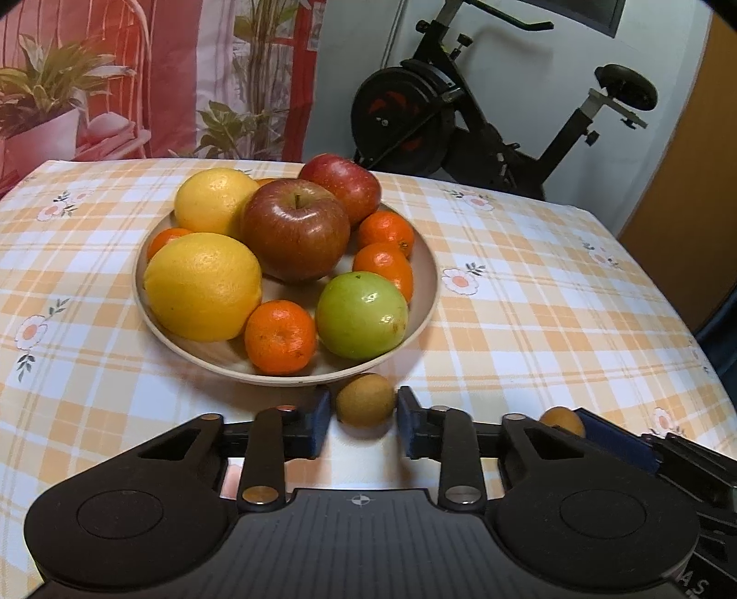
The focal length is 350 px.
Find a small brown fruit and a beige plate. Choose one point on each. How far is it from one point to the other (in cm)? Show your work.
Small brown fruit: pixel (366, 406), depth ≈ 14.4 cm
Beige plate: pixel (426, 295), depth ≈ 20.9 cm
Gap in the image plane ≈ 6.3 cm
Depth gap = 20.9 − 14.4 = 6.5 cm
Distance = √(gap in the image plane² + depth gap²) = √(6.3² + 6.5²) = 9.1 cm
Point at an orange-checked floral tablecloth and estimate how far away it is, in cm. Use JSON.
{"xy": [92, 286], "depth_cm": 19.1}
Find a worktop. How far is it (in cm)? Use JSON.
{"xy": [530, 295], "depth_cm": 26.7}
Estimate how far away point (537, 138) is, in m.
1.076
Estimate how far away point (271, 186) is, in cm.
18.8
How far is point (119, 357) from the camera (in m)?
0.162
